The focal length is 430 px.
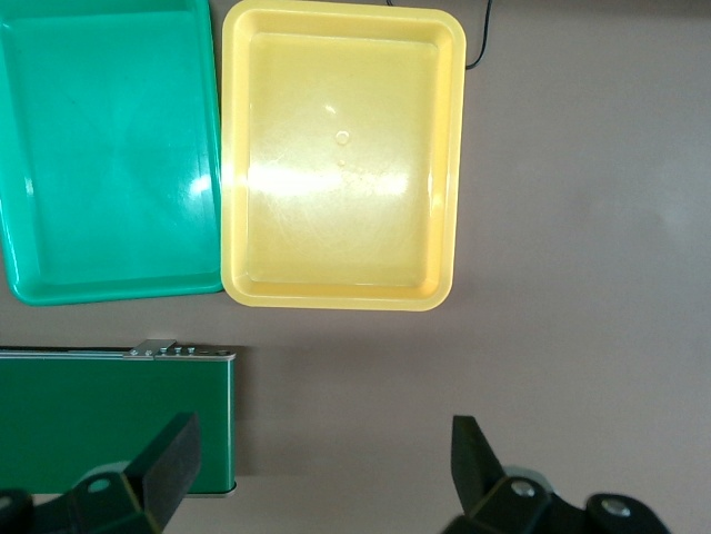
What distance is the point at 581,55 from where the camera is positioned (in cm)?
50.6

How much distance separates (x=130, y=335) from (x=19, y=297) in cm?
12.3

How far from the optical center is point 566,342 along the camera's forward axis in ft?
1.786

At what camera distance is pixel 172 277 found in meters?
0.506

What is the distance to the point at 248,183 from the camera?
501 mm

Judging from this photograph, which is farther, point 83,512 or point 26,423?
point 26,423

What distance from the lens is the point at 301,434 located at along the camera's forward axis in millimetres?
540

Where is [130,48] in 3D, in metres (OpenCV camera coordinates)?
(-0.256, -0.248, 0.479)

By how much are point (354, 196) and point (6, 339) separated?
45.1 cm

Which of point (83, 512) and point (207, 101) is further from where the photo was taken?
point (207, 101)

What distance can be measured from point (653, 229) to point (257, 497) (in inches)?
23.87

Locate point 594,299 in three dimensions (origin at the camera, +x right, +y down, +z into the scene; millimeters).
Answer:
(299, 39, 540)

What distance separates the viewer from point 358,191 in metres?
0.509

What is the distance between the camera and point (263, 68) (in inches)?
19.21

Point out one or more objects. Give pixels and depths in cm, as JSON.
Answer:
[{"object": "yellow tray", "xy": [339, 155], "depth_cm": 50.3}, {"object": "green tray", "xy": [106, 144], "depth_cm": 49.0}]

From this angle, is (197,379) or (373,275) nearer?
(197,379)

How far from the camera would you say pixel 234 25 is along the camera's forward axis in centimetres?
45.6

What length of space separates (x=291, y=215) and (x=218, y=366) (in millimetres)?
189
